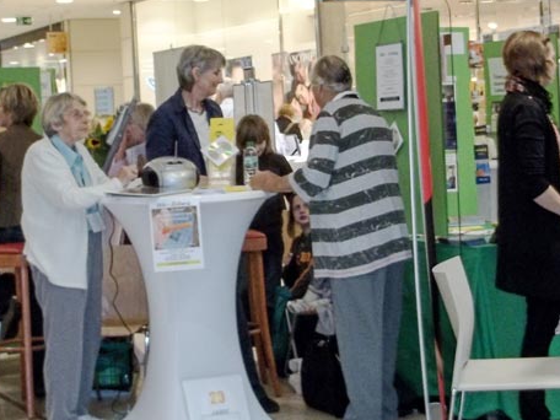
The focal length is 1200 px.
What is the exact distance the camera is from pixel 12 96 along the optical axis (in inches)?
242

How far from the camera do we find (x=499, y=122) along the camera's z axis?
444cm

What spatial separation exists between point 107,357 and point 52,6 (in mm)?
9665

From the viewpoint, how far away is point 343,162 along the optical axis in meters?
4.49

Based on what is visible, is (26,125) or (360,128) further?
(26,125)

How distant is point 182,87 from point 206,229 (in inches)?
33.8

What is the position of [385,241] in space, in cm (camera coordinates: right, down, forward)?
(39, 12, 451)

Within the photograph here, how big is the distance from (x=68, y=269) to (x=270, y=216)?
151 cm

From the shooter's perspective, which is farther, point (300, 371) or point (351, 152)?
point (300, 371)

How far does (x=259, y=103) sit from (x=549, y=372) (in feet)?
16.7

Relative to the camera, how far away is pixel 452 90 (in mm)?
4852

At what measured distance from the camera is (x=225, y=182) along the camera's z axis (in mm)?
4884

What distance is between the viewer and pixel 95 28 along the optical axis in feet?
53.8

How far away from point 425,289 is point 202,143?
1.16m

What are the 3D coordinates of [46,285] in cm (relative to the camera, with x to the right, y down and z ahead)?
(-96, 31, 491)

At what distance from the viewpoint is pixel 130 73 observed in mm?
14514

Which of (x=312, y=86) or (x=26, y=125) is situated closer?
(x=312, y=86)

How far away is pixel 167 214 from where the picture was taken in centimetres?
450

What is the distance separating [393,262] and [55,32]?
490 inches

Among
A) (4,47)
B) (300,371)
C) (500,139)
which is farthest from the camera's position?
(4,47)

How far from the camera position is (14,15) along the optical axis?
1588 centimetres

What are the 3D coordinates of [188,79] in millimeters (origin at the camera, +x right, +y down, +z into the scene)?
(-393, -561, 5155)

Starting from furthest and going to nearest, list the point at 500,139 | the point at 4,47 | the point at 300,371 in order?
the point at 4,47 > the point at 300,371 > the point at 500,139
